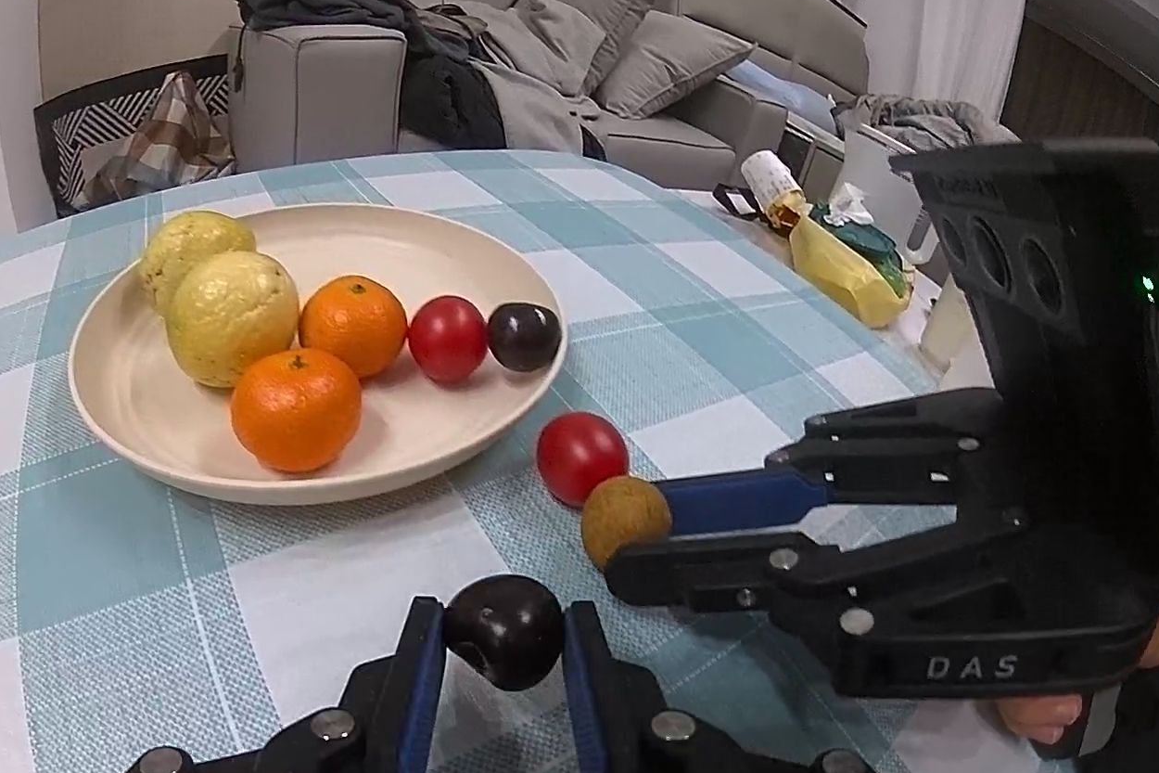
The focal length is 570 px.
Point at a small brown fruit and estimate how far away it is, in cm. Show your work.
Position in the image: (623, 511)
Edges: (581, 537), (662, 494)
Size in pixels = sqrt((662 - 581)^2 + (537 - 494)^2) = 92 px
True size ≈ 2.6 cm
Distance from the camera = focal length * true size / size in pixels = 570 * 2.6 / 92 = 16.1 cm
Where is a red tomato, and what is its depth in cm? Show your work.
Position in the image: (582, 449)
Edges: (544, 479), (614, 428)
Size in pixels = sqrt((614 - 544)^2 + (479 - 428)^2) = 87 px
True size ≈ 2.7 cm
Distance from the camera = focal length * true size / size in pixels = 570 * 2.7 / 87 = 17.7 cm
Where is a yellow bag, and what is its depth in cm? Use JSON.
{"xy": [820, 256], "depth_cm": 55.1}
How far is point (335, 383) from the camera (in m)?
0.164
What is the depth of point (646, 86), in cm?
119.1
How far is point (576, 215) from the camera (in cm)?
37.5
